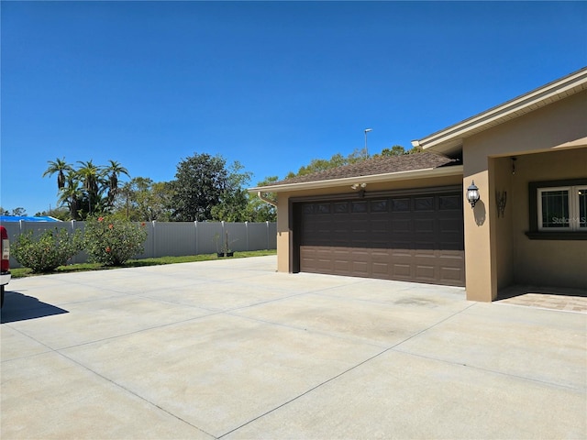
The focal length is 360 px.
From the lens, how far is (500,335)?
16.0ft

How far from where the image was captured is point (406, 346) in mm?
4441

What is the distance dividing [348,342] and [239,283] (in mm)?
5630

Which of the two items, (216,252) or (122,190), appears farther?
(122,190)

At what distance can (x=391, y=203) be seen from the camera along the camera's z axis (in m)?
10.0

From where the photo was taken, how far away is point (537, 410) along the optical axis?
2867 millimetres

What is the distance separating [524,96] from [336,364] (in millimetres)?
5738

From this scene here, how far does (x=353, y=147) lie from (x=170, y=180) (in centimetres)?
1894

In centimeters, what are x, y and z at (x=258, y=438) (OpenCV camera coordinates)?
(-25, 155, 251)

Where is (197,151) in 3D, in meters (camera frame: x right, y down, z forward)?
(-9.18, -6.55, 34.06)

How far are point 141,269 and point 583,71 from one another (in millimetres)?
14508

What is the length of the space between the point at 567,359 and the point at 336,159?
34.3m

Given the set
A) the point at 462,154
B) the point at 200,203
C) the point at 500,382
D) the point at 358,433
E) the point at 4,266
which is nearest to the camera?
the point at 358,433

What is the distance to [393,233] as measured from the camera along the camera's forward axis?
391 inches

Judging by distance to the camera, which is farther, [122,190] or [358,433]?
[122,190]

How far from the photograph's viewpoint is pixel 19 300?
315 inches

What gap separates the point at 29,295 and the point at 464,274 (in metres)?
10.5

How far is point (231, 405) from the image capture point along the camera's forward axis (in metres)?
3.02

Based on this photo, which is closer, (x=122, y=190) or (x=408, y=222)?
(x=408, y=222)

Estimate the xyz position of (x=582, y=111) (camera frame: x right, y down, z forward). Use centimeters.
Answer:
(495, -186, 608)

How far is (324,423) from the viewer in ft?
8.83

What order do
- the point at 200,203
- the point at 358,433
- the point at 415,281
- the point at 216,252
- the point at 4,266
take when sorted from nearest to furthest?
the point at 358,433 → the point at 4,266 → the point at 415,281 → the point at 216,252 → the point at 200,203

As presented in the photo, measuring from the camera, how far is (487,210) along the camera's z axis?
711 cm
